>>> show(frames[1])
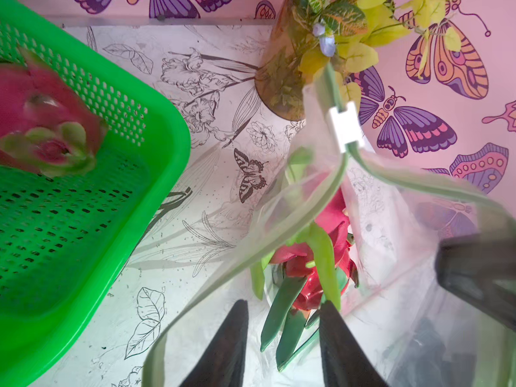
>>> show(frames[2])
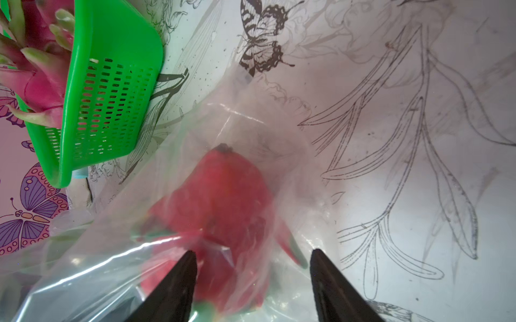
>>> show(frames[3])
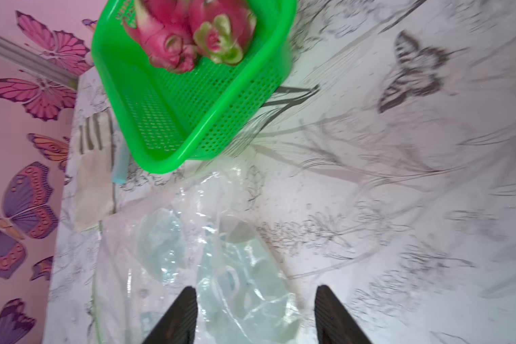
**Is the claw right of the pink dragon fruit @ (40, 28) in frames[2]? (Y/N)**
Y

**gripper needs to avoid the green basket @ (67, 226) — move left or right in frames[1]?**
right

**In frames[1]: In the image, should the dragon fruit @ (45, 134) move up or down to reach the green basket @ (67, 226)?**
down

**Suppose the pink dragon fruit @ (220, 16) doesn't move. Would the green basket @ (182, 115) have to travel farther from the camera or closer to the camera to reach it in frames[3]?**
closer

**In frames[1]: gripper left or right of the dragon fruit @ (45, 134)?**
right

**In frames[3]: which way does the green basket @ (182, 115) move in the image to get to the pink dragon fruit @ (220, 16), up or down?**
up

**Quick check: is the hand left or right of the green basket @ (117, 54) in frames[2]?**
right

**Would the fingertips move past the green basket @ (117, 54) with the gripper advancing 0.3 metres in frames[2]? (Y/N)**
Y

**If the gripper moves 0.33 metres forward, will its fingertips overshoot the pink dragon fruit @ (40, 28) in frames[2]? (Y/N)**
Y

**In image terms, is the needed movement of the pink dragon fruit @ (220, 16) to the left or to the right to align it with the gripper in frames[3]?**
right

